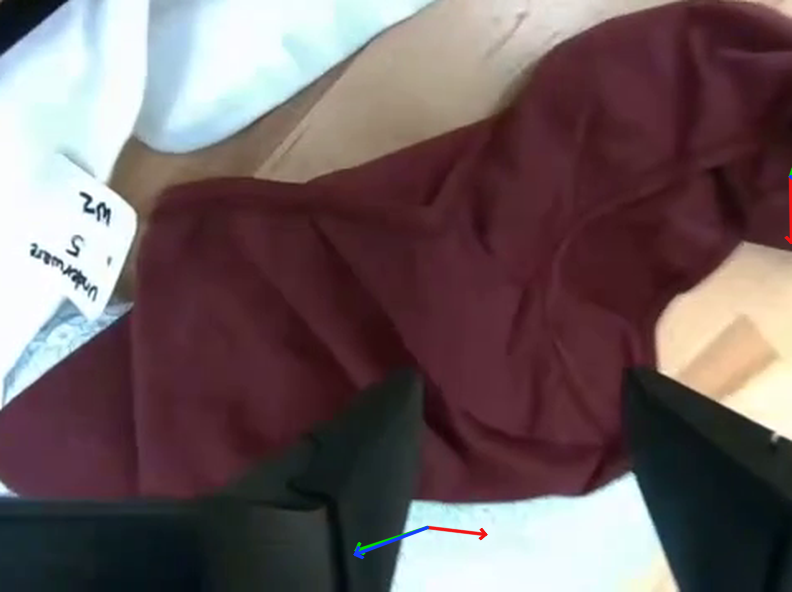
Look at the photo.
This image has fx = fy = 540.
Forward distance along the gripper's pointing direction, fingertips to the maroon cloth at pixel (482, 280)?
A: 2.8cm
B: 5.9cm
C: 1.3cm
B
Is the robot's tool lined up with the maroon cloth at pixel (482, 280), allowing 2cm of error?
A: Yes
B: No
A
